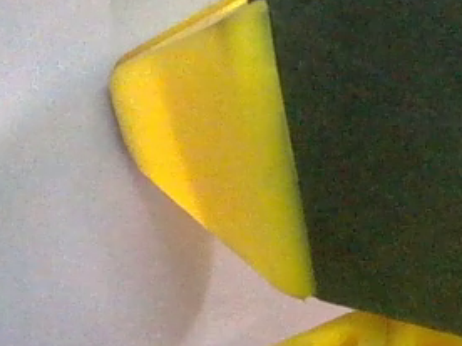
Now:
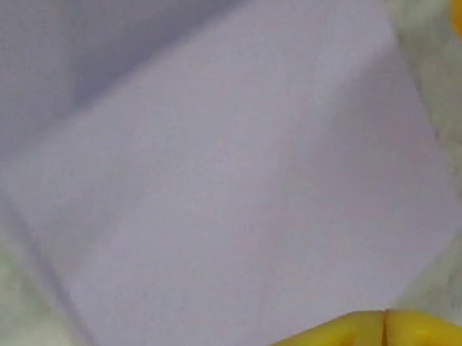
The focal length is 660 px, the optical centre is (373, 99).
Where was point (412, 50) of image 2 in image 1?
out of view
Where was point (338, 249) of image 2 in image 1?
hidden
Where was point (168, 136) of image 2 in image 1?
[78, 110]
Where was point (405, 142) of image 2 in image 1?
hidden
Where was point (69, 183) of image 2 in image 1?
out of view
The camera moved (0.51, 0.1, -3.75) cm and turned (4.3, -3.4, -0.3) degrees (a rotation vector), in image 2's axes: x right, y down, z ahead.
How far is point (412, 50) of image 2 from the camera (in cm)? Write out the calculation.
Match in image 1: out of view, so can't triangulate
Estimated depth ≈ 17.6 cm
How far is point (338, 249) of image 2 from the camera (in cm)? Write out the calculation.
Match in image 1: hidden, so can't triangulate
Estimated depth ≈ 16.4 cm
